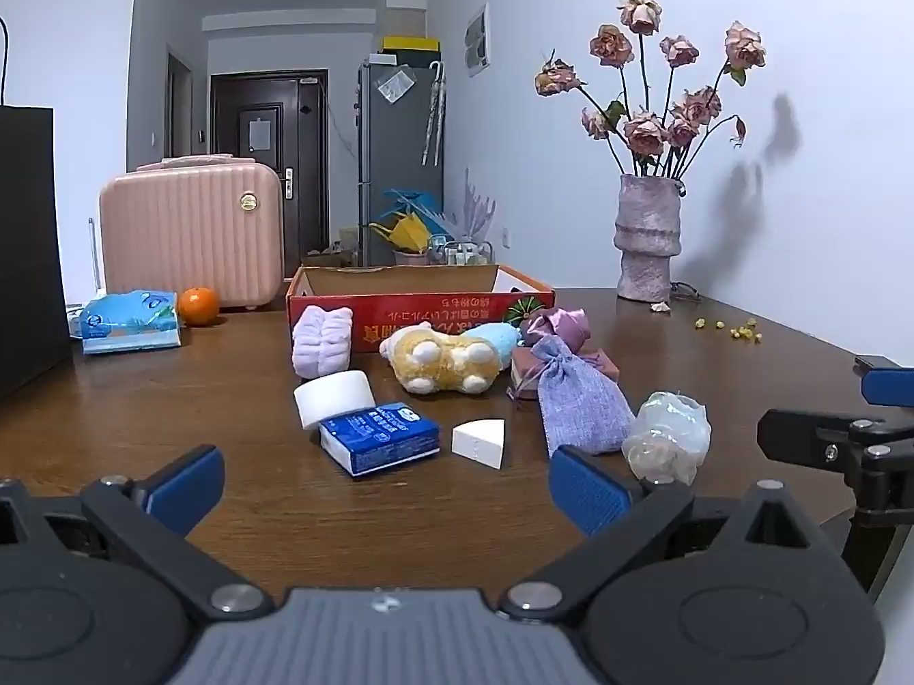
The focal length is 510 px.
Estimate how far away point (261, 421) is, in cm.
43.0
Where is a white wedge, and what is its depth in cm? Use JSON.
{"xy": [480, 443], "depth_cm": 36.2}
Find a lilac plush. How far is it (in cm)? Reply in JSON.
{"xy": [321, 340], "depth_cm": 51.2}
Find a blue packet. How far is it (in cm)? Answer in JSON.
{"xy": [378, 436], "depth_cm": 35.3}
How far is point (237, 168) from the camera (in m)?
0.747
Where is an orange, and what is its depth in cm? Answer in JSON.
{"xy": [198, 305], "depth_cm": 71.4}
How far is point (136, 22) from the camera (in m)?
2.456
